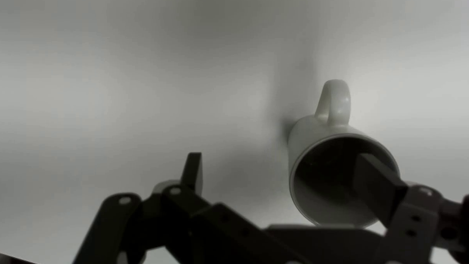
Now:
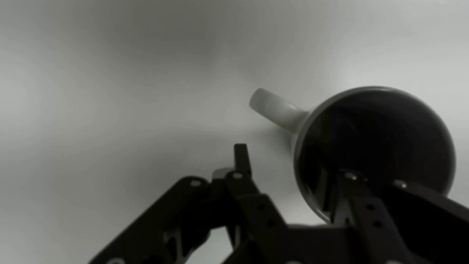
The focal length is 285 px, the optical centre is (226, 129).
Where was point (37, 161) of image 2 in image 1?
[110, 124]
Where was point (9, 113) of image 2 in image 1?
[91, 88]
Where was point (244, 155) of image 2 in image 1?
on the gripper
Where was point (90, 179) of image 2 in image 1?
[146, 139]
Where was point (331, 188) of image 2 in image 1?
on the gripper
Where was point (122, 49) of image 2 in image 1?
[169, 40]
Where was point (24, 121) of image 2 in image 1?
[101, 95]
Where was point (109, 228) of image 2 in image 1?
[160, 176]
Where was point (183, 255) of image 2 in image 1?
on the gripper
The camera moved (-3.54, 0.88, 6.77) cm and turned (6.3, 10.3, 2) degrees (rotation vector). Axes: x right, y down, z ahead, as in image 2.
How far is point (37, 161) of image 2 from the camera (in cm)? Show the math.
In image 1: (110, 124)
Lens distortion: small
Corrected for the turn = (110, 124) rotated by (-6.3, -10.3, -2) degrees = (44, 162)
Disparity in x = 44 - 37 = 7 px, too small to triangulate
Depth: about 27.4 cm
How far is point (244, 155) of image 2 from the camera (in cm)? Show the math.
In image 1: it moves with the camera, so can't triangulate
Depth: about 15.2 cm
